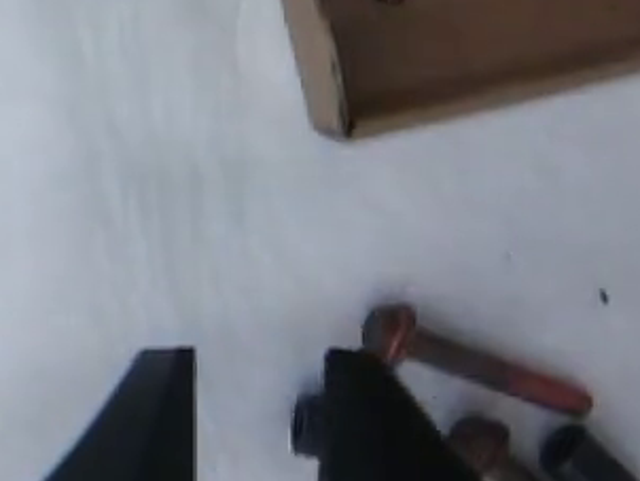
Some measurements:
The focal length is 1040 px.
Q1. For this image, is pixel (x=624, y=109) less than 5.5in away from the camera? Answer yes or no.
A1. No

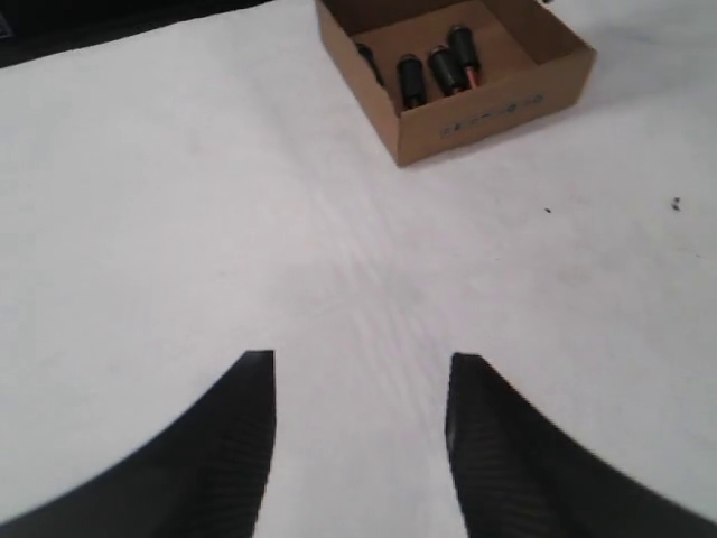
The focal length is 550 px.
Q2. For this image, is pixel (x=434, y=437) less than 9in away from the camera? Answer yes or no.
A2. No

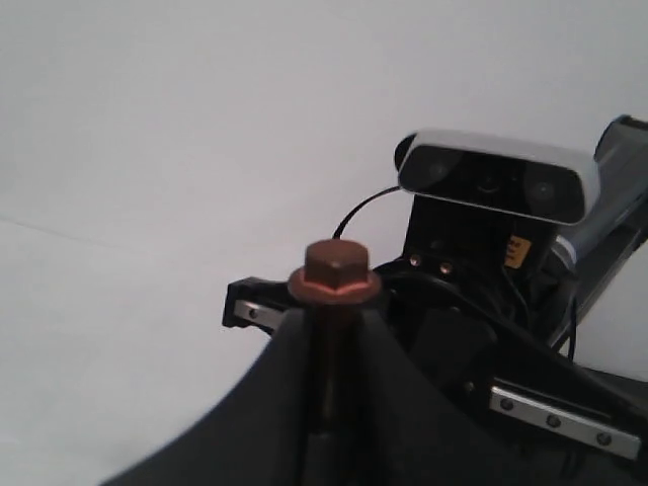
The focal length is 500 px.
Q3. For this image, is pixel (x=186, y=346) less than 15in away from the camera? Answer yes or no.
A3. No

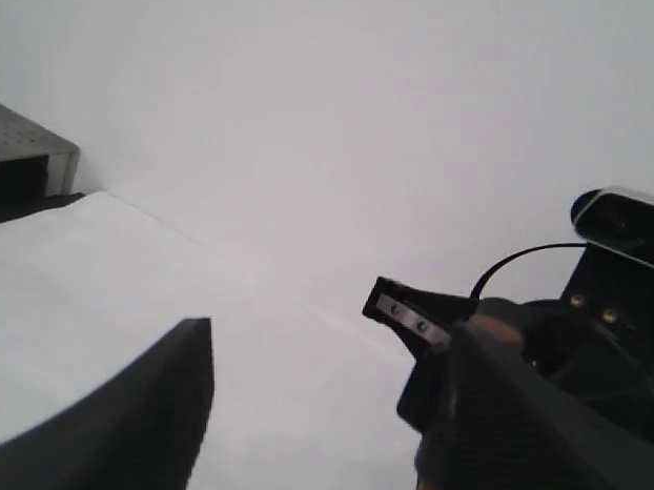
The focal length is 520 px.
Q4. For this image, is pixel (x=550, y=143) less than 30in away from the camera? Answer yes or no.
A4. Yes

